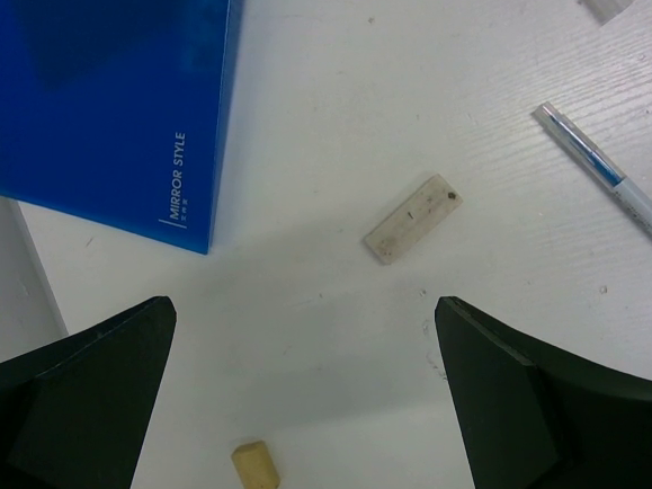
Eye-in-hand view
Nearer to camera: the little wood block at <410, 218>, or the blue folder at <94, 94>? little wood block
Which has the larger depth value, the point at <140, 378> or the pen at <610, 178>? pen at <610, 178>
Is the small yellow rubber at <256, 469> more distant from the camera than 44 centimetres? No.
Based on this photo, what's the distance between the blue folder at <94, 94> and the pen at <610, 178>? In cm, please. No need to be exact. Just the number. 31
